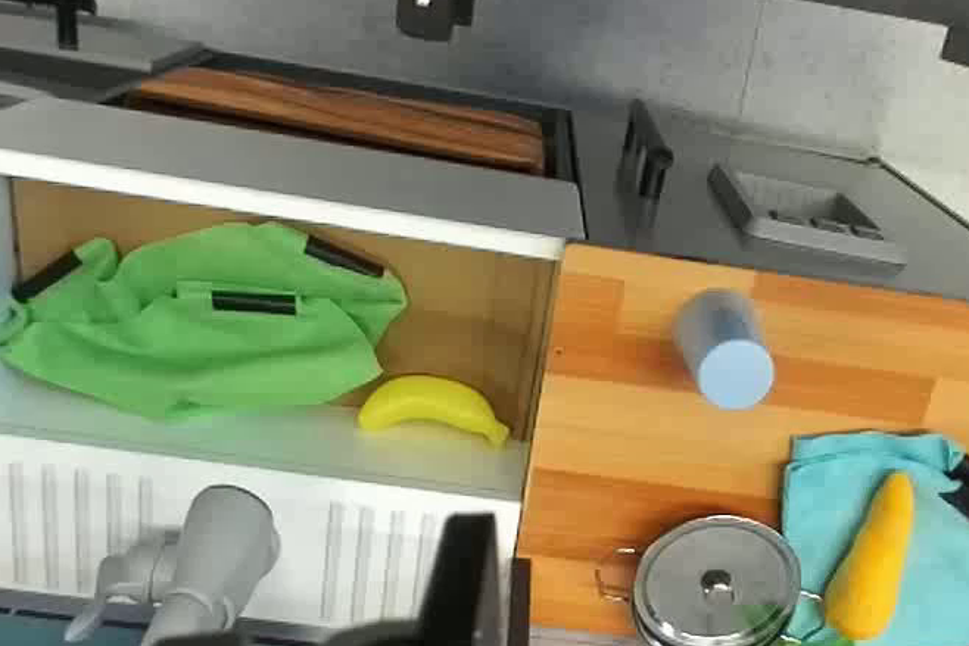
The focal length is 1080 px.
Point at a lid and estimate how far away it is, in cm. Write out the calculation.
Pixel: (688, 584)
Edge pixels: (631, 592), (798, 592)
Span in pixels = 798 − 631 = 167 px
Physical span ≈ 10.1 cm
Depth = focal length × physical span ÷ span in pixels = 1080 × 10.1 ÷ 167 = 65.3 cm
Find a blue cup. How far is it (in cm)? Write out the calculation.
Pixel: (723, 349)
Edge pixels: (685, 366), (761, 337)
Span in pixels = √((761 − 685)² + (366 − 337)²) = 81 px
Physical span ≈ 4.1 cm
Depth = focal length × physical span ÷ span in pixels = 1080 × 4.1 ÷ 81 = 54.7 cm
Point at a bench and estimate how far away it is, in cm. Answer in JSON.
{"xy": [921, 356], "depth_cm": 61.3}
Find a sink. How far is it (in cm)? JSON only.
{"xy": [289, 180], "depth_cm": 61.7}
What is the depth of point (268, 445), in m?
0.669
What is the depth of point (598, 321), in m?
0.598
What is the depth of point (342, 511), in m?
0.638
